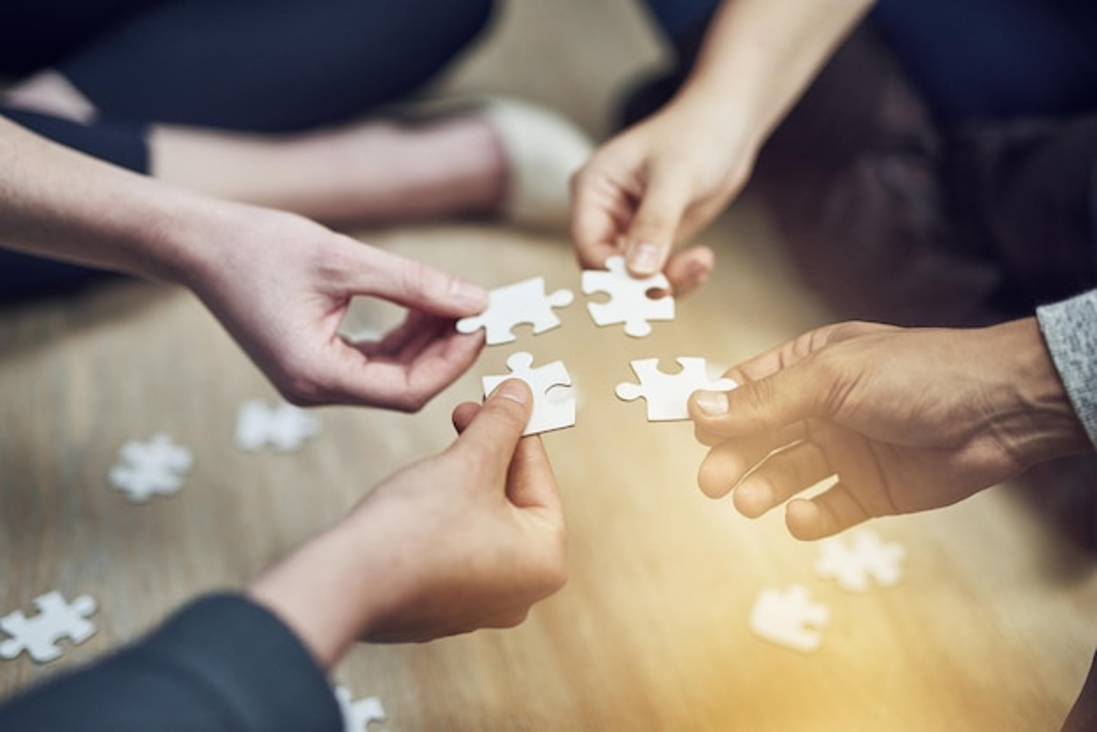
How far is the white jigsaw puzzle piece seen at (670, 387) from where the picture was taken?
about 66.4 centimetres
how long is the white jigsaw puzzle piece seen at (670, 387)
about 4.8 centimetres
